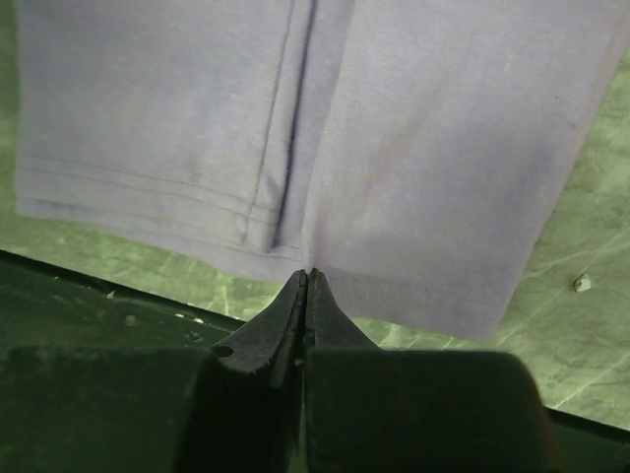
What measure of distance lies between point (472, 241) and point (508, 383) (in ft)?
0.52

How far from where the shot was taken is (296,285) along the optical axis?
12.8 cm

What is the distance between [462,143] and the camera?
166 mm

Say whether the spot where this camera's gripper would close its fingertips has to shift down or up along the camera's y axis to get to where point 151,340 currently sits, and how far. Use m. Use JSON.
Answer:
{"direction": "down", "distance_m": 0.042}

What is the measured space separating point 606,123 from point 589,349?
109 millimetres

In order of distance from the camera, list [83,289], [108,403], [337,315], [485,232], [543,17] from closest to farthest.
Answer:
1. [108,403]
2. [337,315]
3. [543,17]
4. [485,232]
5. [83,289]

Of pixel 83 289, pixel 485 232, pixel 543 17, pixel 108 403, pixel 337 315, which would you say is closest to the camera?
pixel 108 403

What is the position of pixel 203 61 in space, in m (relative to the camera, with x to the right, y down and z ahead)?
(-0.052, -0.074, 0.166)

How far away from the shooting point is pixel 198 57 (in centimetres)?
16.6

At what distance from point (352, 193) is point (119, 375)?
151mm

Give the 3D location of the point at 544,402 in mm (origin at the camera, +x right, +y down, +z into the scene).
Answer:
(119, 90, 205)

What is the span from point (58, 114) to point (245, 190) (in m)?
0.10

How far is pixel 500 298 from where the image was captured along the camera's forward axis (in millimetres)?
188

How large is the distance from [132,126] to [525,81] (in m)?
0.17

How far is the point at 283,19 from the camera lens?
0.512 ft

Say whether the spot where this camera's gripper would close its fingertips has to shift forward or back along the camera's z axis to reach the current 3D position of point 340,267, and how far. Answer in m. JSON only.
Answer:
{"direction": "forward", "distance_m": 0.038}

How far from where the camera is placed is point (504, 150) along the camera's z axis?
0.17 m

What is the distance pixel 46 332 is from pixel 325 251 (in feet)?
0.59

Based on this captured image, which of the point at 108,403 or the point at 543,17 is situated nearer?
the point at 108,403

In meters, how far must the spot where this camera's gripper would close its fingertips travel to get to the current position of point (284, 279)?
0.05

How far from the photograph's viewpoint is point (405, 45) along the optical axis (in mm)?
153

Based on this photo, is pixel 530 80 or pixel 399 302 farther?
pixel 399 302

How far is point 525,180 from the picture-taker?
0.17m

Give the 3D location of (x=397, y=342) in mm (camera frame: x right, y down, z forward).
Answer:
(39, 57, 204)

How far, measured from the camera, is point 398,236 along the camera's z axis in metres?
0.18

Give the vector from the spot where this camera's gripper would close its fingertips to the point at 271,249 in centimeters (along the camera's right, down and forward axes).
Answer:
(-2.1, -1.1, 4.5)
